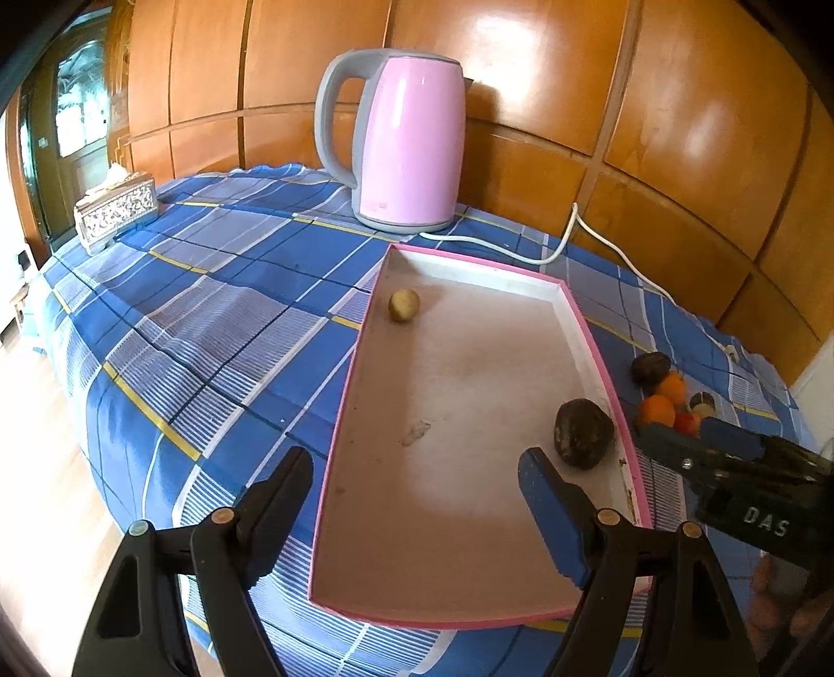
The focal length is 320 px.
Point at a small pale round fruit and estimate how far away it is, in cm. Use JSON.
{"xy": [403, 305], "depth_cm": 24.7}
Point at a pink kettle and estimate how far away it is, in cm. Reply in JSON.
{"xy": [408, 140], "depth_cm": 30.0}
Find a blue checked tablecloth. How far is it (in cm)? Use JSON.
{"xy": [208, 333], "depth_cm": 22.9}
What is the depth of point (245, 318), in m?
0.248
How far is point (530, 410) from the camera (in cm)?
21.8
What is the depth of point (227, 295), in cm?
26.8
